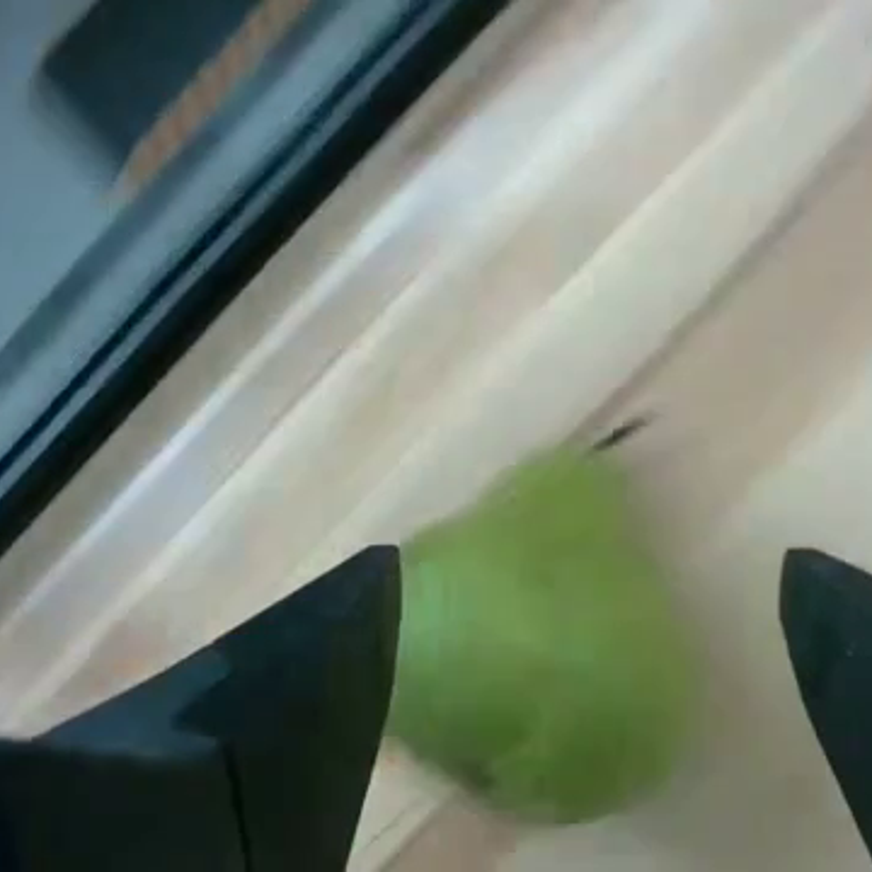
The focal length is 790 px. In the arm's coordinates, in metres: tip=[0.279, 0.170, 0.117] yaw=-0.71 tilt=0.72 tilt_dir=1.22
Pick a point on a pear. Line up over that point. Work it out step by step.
Pear: at (541, 643)
Spot straight below the gripper: (682, 635)
Offset right in the image ≈ -0.026 m
Offset up in the image ≈ -0.004 m
Image right, in the arm's axes = (cos(yaw), sin(yaw)) = (cos(-0.71), sin(-0.71)) = (0.758, -0.652)
Image up, in the arm's axes = (-sin(yaw), cos(yaw)) = (0.652, 0.758)
Move = offset right * image right + offset up * image up = -0.026 * (0.758, -0.652) + (-0.004) * (0.652, 0.758) = (-0.022, 0.014) m
New position = tip + move = (0.279, 0.170) + (-0.022, 0.014) = (0.257, 0.184) m
Distance to move = sqrt((-0.022)^2 + 0.014^2) = 0.026 m
Lined up before moving (within 0.02 m)? 0.026 >= 0.02, so no
